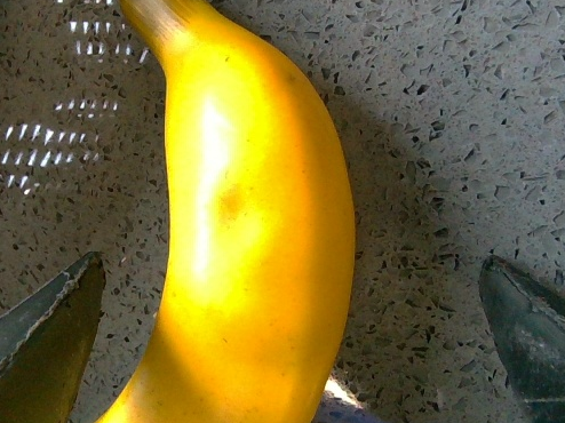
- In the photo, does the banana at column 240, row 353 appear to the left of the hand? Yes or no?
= yes
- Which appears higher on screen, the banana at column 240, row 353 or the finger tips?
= the finger tips
